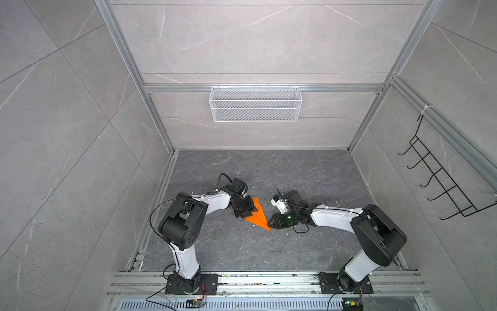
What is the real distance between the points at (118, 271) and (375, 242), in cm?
95.3
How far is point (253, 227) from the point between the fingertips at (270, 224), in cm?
8.5
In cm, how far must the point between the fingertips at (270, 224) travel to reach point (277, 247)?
10.5
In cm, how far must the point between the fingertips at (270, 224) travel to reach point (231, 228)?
18.6
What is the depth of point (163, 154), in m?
1.192
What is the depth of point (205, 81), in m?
0.927
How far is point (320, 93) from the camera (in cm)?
99.0
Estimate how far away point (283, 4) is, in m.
0.704
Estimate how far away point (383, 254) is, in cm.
44.8
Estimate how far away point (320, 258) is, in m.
0.814
